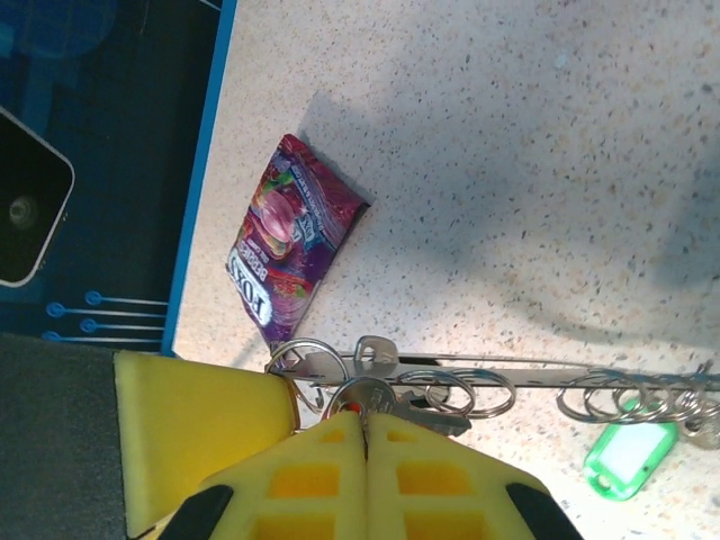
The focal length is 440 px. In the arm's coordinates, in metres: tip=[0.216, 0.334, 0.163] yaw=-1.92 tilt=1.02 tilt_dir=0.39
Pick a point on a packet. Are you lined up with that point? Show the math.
Packet: at (300, 216)
Where the gripper would land if it went straight down: (618, 402)
Gap right in the picture ≈ -0.206 m
Gap up in the picture ≈ 0.136 m
Picture right, in the arm's axes = (cos(yaw), sin(yaw)) = (cos(-1.92), sin(-1.92)) = (-0.342, -0.940)
Picture up, in the arm's axes = (-sin(yaw), cos(yaw)) = (0.940, -0.342)
Move = gap right · picture right + gap up · picture up = -0.206 · (-0.342, -0.940) + 0.136 · (0.940, -0.342) = (0.198, 0.147) m
Target = tip + move = (0.216, 0.334) + (0.198, 0.147) = (0.414, 0.481) m
Length of the move = √(0.198² + 0.147²) = 0.247 m
Lined up (within 0.02 m)? 0.247 ≥ 0.02, so no
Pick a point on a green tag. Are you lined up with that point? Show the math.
Green tag: at (626, 455)
Where the gripper would land if it went straight down: (618, 402)
Gap right in the picture ≈ 0.000 m
Gap up in the picture ≈ -0.022 m
Picture right, in the arm's axes = (cos(yaw), sin(yaw)) = (cos(-1.92), sin(-1.92)) = (-0.342, -0.940)
Picture up, in the arm's axes = (-sin(yaw), cos(yaw)) = (0.940, -0.342)
Move = gap right · picture right + gap up · picture up = 0.000 · (-0.342, -0.940) + (-0.022) · (0.940, -0.342) = (-0.021, 0.008) m
Target = tip + move = (0.216, 0.334) + (-0.021, 0.008) = (0.195, 0.342) m
Length of the move = √((-0.021)² + 0.008²) = 0.022 m
Lined up (within 0.02 m)? 0.022 ≥ 0.02, so no
